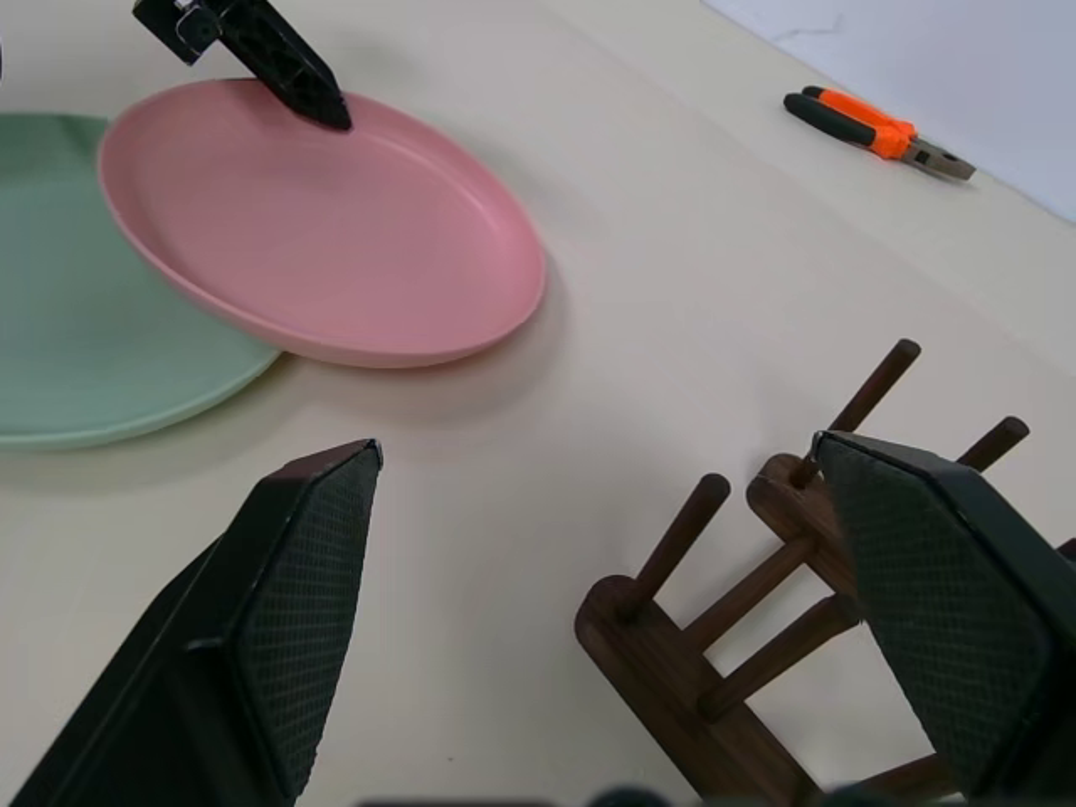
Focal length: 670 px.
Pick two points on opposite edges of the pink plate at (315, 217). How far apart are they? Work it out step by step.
True size ≈ 19.1 cm
Endpoints: (120, 120), (524, 322)
Size in the image = √((524 - 120)² + (322 - 120)²) = 452 px
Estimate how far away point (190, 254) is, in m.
0.272
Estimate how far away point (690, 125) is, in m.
0.491
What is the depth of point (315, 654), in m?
0.076
